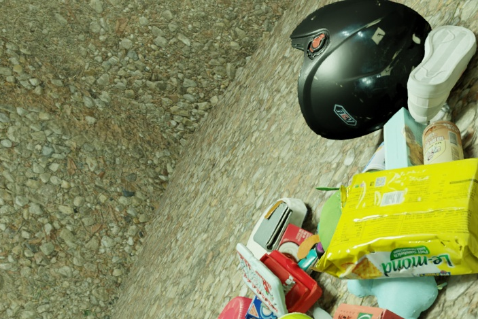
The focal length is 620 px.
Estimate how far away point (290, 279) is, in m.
1.15
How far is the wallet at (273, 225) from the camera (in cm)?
129.1
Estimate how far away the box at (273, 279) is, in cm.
109.5
